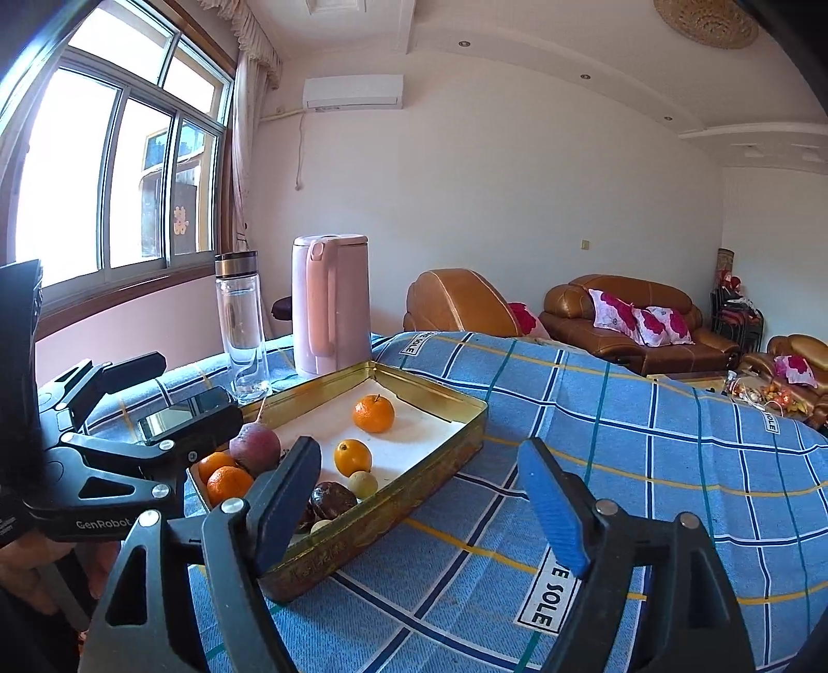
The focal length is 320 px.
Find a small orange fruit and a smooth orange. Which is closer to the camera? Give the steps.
Small orange fruit: at (372, 412), depth ~ 34.4 cm
Smooth orange: at (228, 482), depth ~ 20.7 cm
Comparison: 20.7 < 34.4
Closer: smooth orange
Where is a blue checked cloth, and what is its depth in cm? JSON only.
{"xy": [435, 594], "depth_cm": 17.4}
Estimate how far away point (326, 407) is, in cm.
39.3
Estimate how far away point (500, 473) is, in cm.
30.1
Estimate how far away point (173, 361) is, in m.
1.250
